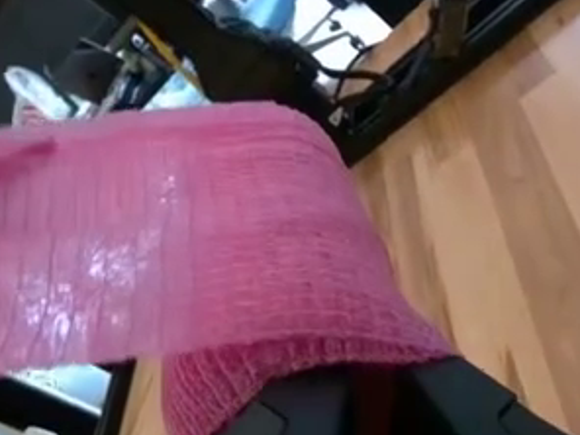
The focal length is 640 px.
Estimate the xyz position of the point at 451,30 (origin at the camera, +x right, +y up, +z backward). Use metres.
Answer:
(0.136, 0.157, -0.535)

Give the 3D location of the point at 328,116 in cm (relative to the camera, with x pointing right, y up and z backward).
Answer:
(3.7, 9.7, -61.9)

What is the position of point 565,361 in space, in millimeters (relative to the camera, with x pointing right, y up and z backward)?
(146, -77, -330)

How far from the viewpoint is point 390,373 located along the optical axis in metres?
0.088

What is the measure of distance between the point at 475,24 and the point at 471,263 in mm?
244

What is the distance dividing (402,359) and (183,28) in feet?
1.603

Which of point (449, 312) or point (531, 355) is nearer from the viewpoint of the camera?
point (531, 355)

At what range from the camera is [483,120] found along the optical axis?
505 millimetres

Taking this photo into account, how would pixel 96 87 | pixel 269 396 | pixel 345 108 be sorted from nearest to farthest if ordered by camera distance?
pixel 269 396, pixel 345 108, pixel 96 87

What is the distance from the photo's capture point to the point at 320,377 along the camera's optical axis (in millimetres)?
80

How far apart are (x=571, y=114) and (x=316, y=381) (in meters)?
0.410

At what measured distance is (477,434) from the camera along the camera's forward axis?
0.064 m

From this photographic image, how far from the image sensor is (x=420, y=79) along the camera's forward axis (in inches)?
22.36

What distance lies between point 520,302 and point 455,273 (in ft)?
0.210

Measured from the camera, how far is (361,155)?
621 mm

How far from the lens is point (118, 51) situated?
2259 mm

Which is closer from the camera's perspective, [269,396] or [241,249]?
[269,396]

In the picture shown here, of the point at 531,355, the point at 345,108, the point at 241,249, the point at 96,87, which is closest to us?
the point at 241,249

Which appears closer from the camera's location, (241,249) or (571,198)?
(241,249)

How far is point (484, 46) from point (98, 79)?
2041 millimetres

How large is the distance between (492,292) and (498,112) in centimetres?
16.5

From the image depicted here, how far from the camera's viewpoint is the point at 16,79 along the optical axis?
336.0 cm

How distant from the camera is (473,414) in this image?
69 millimetres
